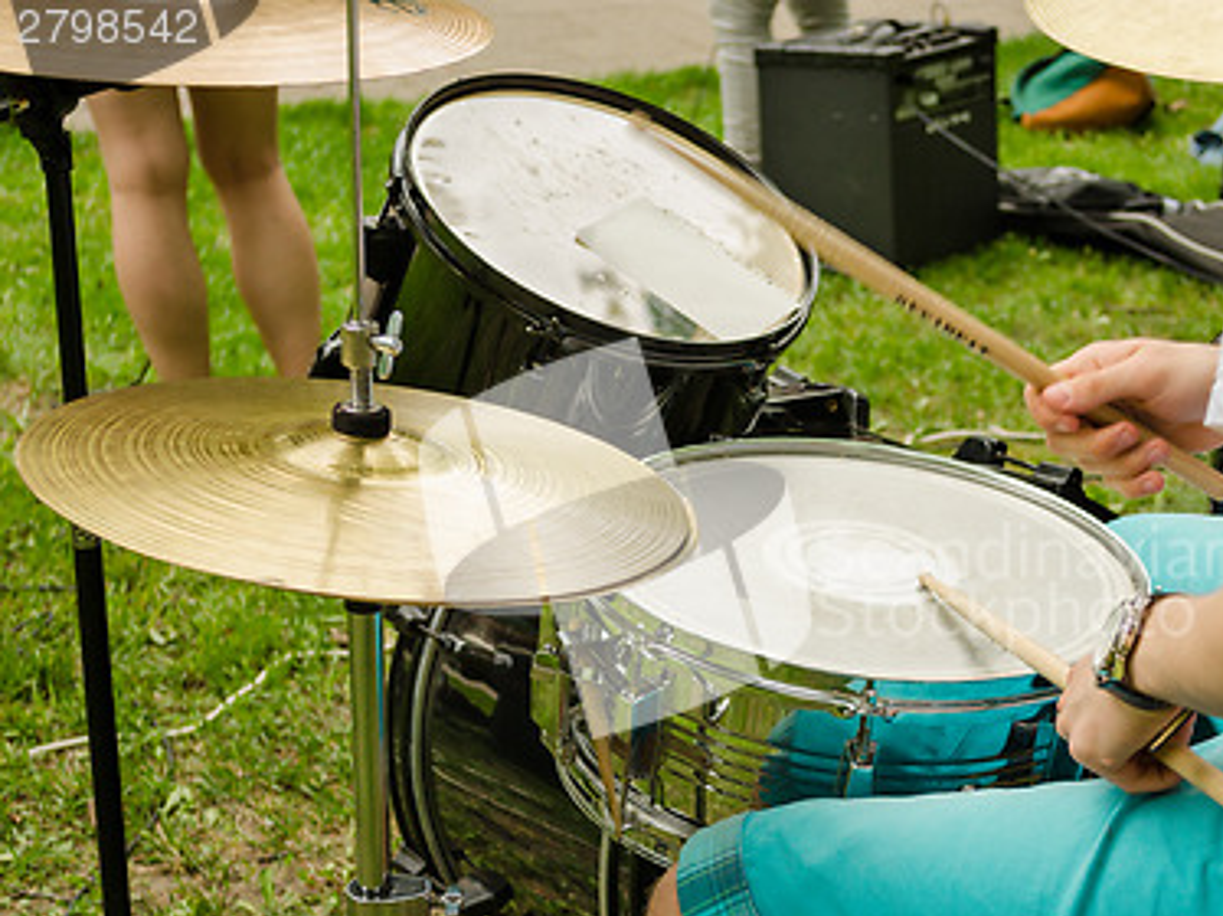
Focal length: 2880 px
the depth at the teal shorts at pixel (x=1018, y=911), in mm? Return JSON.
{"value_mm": 1543}
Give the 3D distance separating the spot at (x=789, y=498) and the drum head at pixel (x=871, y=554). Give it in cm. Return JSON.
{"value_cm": 8.0}
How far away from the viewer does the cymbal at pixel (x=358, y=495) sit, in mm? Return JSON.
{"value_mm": 1628}
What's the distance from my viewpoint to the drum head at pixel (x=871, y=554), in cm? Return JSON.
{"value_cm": 185.3}
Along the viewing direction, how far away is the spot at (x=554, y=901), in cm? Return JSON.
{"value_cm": 200.5}
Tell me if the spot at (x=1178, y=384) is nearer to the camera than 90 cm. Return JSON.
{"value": false}
